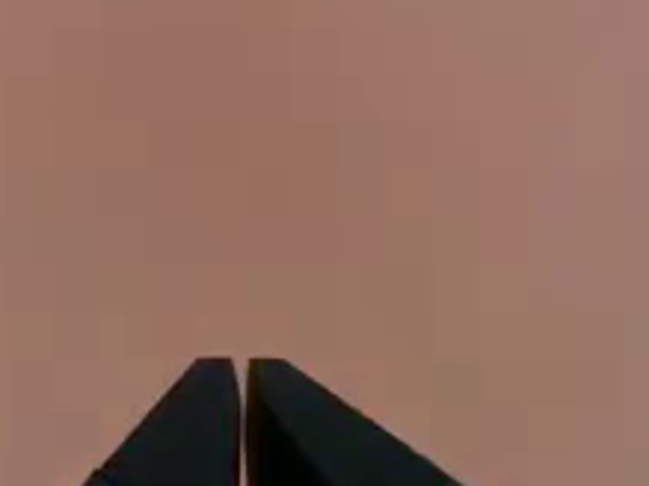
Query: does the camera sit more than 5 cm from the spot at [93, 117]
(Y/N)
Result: Y
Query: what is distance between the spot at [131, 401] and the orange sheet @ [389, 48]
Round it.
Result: 6 cm
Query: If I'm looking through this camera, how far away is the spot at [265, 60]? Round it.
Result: 13 cm
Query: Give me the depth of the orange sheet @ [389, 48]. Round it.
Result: 13 cm
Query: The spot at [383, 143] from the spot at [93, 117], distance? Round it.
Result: 4 cm
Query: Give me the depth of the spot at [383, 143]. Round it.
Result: 14 cm
